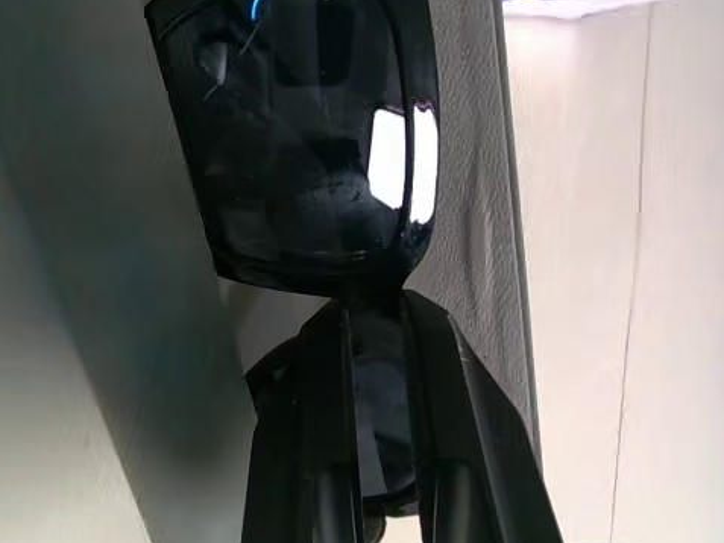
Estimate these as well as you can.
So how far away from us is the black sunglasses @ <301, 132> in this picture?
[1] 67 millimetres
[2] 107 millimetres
[2]
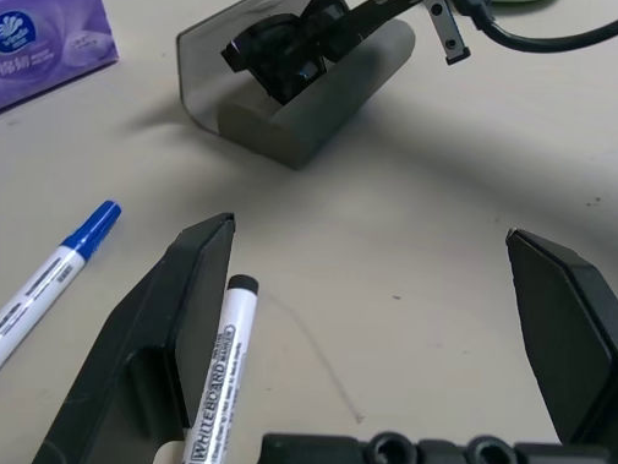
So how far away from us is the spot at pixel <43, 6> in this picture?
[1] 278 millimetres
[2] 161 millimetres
[1]
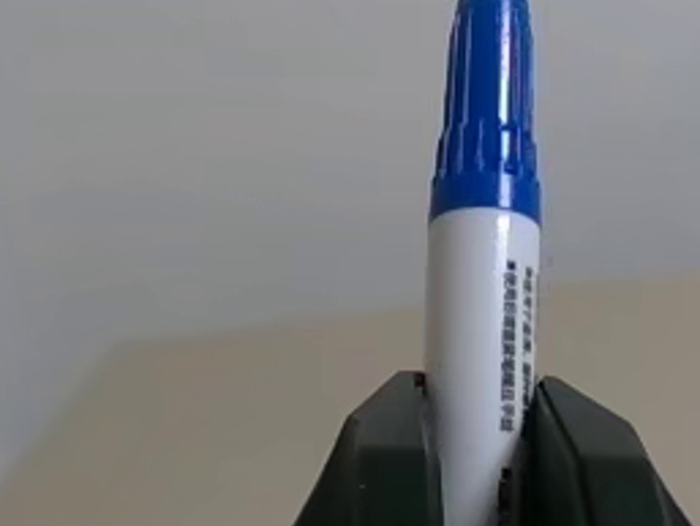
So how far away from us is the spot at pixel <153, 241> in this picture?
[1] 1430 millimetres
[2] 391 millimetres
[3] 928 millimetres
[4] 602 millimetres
[3]
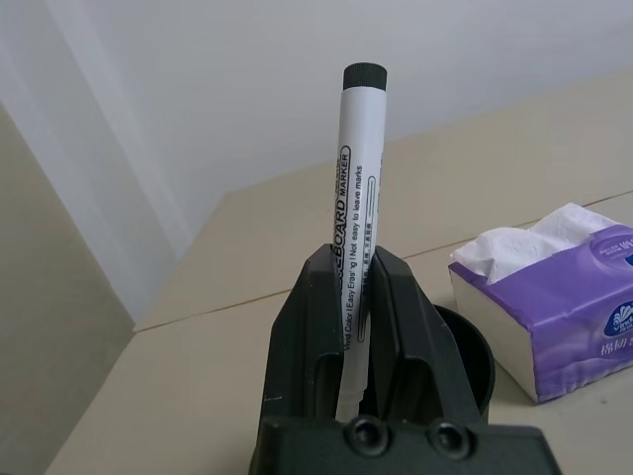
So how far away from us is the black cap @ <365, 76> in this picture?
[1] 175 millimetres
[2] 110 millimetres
[2]
